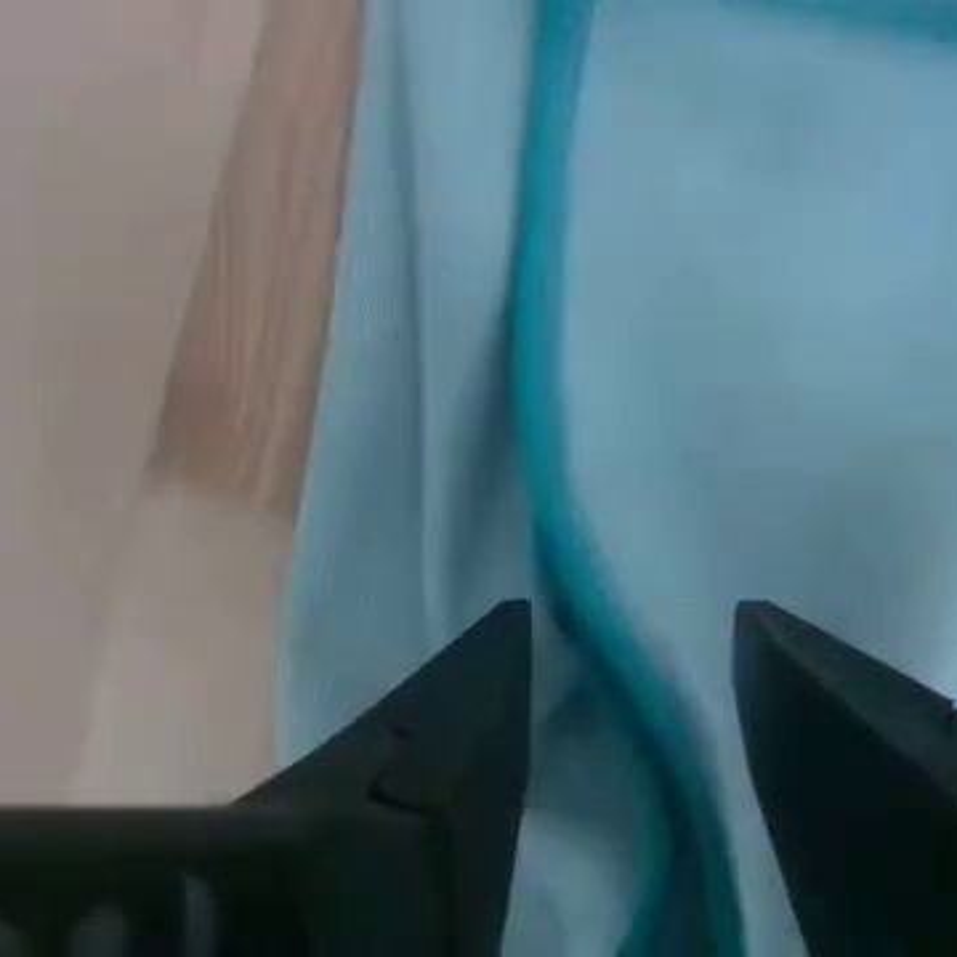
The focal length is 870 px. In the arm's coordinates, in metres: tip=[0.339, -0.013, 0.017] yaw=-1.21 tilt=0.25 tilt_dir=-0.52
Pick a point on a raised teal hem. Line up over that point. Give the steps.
Raised teal hem: at (588, 599)
Going straight down, the gripper lands at: (604, 597)
Offset right in the image: about -0.002 m
Offset up in the image: about 0.000 m
Image right, in the arm's axes = (cos(yaw), sin(yaw)) = (cos(-1.21), sin(-1.21)) = (0.353, -0.936)
Image up, in the arm's axes = (-sin(yaw), cos(yaw)) = (0.936, 0.353)
Move = offset right * image right + offset up * image up = -0.002 * (0.353, -0.936) + 0.000 * (0.936, 0.353) = (-0.001, 0.002) m
New position = tip + move = (0.339, -0.013) + (-0.001, 0.002) = (0.338, -0.011) m
Length of the move = sqrt((-0.001)^2 + 0.002^2) = 0.002 m
Lined up before the move (within 0.02 m)? 0.002 < 0.02, so yes
